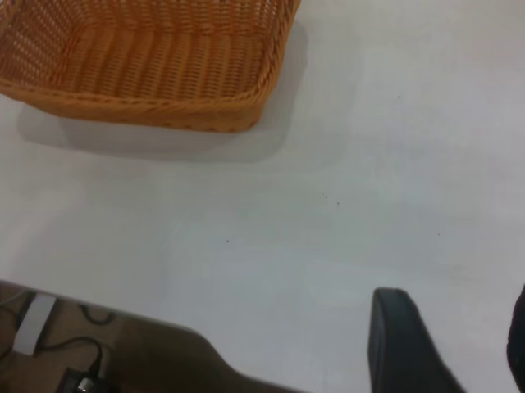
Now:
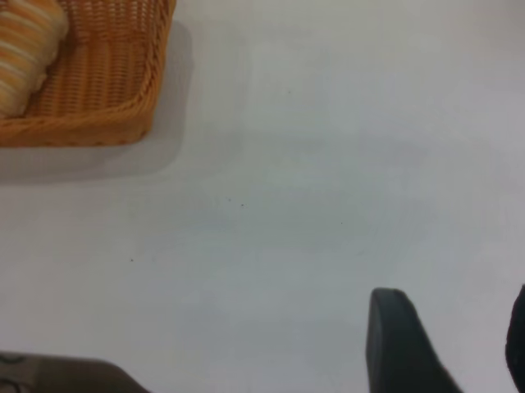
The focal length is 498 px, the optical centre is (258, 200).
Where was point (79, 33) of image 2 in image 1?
[204, 25]
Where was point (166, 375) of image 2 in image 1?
[248, 354]
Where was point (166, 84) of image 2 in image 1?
[279, 79]
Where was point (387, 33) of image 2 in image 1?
[511, 47]
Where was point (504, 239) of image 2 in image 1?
out of view
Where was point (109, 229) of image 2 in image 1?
[211, 210]
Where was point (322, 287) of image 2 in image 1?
[411, 296]
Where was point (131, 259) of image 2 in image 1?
[227, 241]
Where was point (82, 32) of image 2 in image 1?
[207, 24]
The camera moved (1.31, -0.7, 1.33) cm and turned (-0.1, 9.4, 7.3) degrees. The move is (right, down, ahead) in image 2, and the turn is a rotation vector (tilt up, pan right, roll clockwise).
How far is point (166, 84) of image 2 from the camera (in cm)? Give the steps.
Same point in image 1: (279, 79)
Lens distortion: small
Corrected for the turn = (279, 79) rotated by (0.1, -9.4, -7.3) degrees = (181, 81)
Parallax in x = 181 - 166 = 15 px
Pixels from centre = 181 - 258 = -77 px
Depth = (focal length × move right - pixels from centre × move ahead) / parallax = (498 × 1.31 - (-77) × 1.33) / 15 = (652.38 - (-102.41)) / 15 = 754.79 / 15 = 50.3 cm
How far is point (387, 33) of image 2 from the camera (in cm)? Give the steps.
Same point in image 1: (511, 47)
Lens distortion: small
Corrected for the turn = (511, 47) rotated by (0.1, -9.4, -7.3) degrees = (396, 32)
Parallax in x = 396 - 387 = 9 px, too small to triangulate
Depth ≈ 53.8 cm
